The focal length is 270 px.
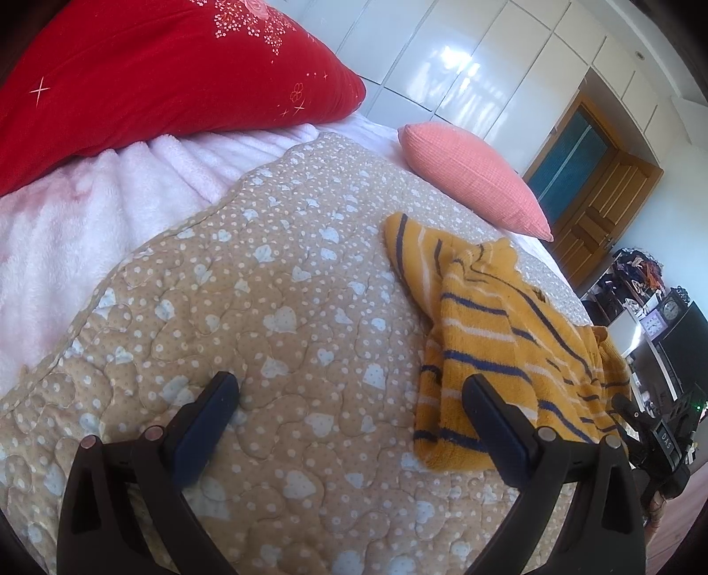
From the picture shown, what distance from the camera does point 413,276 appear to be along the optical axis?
0.628 ft

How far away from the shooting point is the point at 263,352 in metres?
0.115

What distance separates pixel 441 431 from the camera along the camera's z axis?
10.3cm

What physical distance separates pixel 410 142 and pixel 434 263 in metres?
0.346

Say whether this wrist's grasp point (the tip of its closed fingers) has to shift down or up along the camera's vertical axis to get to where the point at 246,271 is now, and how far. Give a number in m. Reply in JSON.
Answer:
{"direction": "up", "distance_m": 0.048}

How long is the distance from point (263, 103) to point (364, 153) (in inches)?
7.78

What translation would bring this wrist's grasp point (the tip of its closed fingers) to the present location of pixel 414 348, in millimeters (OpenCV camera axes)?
(39, -3, 31)

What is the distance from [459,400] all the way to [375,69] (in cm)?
197.7

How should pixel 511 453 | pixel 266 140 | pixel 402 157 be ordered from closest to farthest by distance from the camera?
pixel 511 453
pixel 266 140
pixel 402 157

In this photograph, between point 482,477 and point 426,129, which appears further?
point 426,129

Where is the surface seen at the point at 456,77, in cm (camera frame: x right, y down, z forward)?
(69.9, -145.3, 127.2)

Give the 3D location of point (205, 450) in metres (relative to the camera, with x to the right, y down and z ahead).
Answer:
(-0.046, 0.049, 0.066)

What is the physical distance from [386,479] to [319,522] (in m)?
0.036

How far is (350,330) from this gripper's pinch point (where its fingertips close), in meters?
0.024

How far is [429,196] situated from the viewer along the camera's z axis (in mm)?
407

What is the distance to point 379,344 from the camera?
150 millimetres

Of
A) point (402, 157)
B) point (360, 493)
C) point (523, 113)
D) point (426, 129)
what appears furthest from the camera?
point (523, 113)

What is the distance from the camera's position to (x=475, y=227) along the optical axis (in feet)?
1.400

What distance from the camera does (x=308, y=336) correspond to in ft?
0.434

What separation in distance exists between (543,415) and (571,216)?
10.554 feet

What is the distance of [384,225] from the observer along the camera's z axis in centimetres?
26.1

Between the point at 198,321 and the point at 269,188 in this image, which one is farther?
the point at 269,188

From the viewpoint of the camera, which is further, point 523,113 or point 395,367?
point 523,113

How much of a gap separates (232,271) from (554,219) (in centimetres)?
342.8

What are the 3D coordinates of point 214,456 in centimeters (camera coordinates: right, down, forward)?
(-4.9, 5.8, 7.6)

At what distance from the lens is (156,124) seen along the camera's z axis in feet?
0.551

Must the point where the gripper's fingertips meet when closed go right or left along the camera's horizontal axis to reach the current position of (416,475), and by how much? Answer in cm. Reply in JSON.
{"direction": "right", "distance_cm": 3.0}
